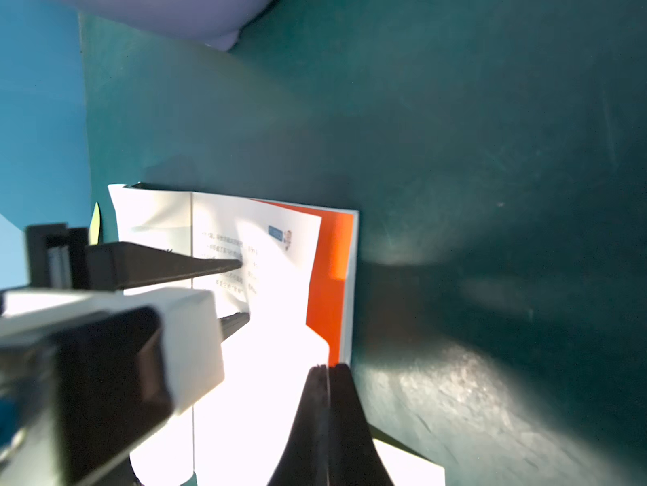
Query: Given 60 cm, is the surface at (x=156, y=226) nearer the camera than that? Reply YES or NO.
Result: YES
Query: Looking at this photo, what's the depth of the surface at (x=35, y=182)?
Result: 50.5 cm
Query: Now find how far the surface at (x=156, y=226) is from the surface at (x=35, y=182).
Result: 49.1 cm
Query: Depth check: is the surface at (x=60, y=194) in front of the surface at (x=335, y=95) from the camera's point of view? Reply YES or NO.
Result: NO
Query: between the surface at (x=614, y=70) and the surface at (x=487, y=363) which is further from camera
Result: the surface at (x=487, y=363)
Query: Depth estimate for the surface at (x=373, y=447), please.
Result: 6.2 cm
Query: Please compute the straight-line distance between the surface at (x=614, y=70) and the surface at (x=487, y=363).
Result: 9.2 cm
